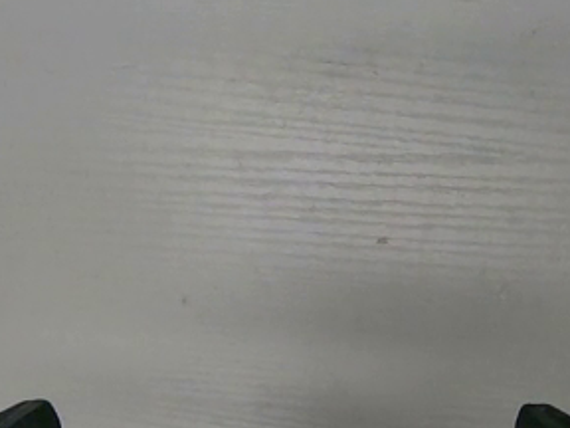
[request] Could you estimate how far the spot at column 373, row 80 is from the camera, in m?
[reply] 0.275
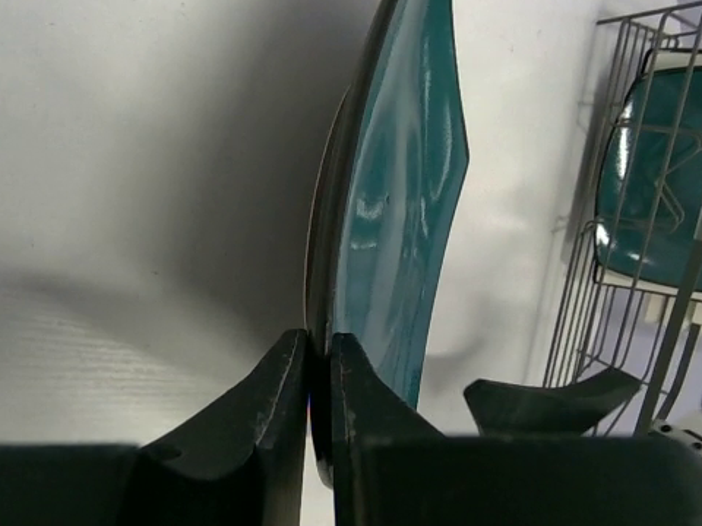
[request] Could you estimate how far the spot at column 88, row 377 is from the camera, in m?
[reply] 0.178
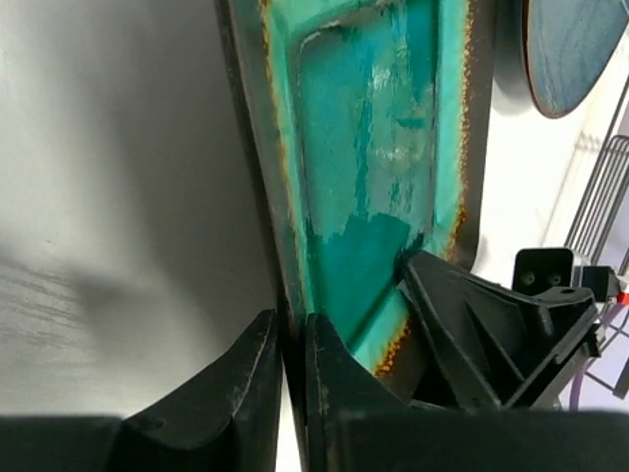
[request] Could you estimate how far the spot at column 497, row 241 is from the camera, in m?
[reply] 0.405
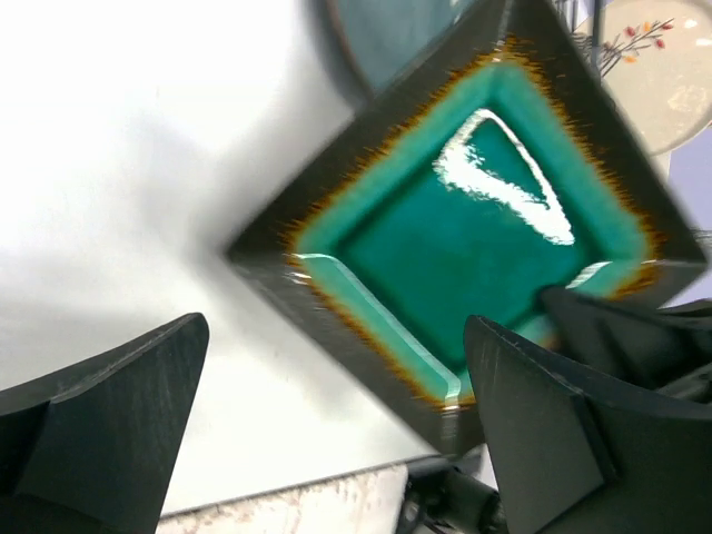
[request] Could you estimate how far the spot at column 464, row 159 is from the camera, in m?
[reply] 0.243
